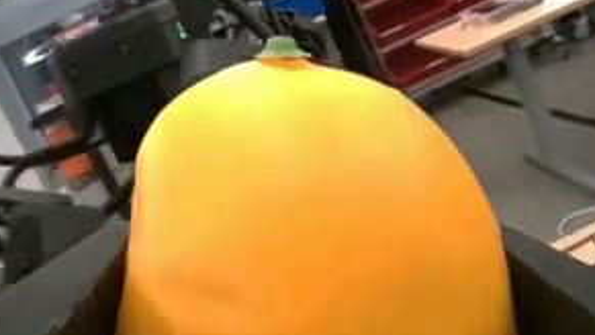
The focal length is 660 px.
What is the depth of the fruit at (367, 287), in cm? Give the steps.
Physical size: about 5.0 cm
Edge pixels: (128, 259), (512, 304)
Apparent size = sqrt((512 - 128)^2 + (304 - 259)^2) = 387 px
Depth = focal length * physical size / apparent size = 660 * 5.0 / 387 = 8.5 cm
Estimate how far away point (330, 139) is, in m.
0.085
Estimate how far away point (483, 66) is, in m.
4.560
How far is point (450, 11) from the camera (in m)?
4.122
